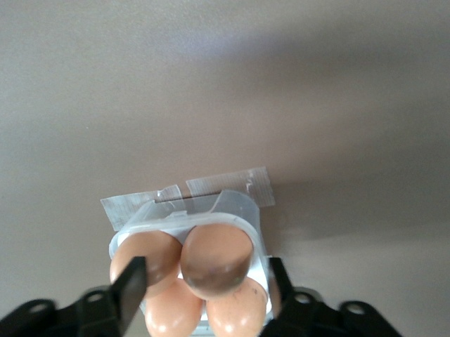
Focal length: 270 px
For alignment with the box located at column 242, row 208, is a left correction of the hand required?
no
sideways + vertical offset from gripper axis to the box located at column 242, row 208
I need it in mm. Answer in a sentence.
The alignment correction needed for the box located at column 242, row 208 in the tool frame is 21 millimetres to the right and 34 millimetres up.
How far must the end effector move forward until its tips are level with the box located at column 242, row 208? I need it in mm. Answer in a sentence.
Along the tool axis, the box located at column 242, row 208 sits beyond the tool tip by 13 millimetres.
